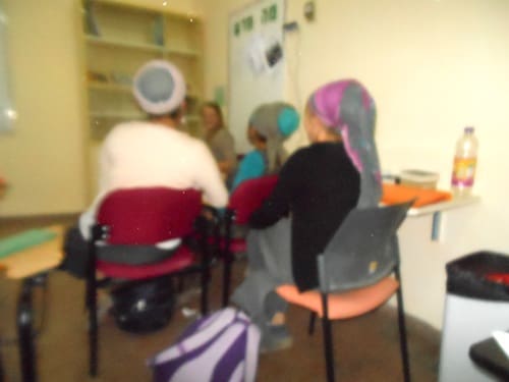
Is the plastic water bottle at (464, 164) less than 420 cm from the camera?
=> Yes
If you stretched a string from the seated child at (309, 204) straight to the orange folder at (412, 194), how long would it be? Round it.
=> 50 cm
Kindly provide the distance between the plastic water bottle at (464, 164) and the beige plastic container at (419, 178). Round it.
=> 19 cm
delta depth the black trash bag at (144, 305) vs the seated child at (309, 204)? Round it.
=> 51 cm
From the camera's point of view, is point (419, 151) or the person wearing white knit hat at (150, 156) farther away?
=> Point (419, 151)
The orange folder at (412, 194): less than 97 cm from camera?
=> No
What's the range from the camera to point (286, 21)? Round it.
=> 305 cm
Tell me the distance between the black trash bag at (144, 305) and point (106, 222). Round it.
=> 57 cm
